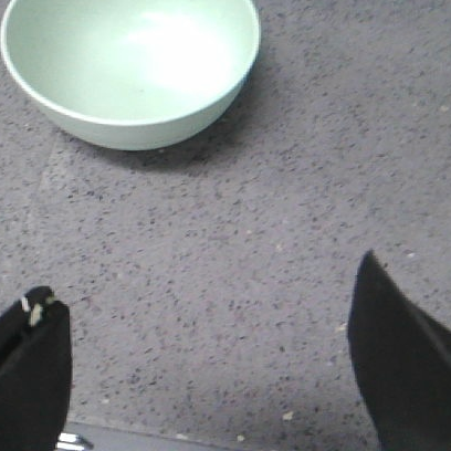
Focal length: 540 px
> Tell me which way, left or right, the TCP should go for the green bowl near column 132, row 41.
left
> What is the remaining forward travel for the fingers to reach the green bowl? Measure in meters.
0.260
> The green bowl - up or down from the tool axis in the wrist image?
up
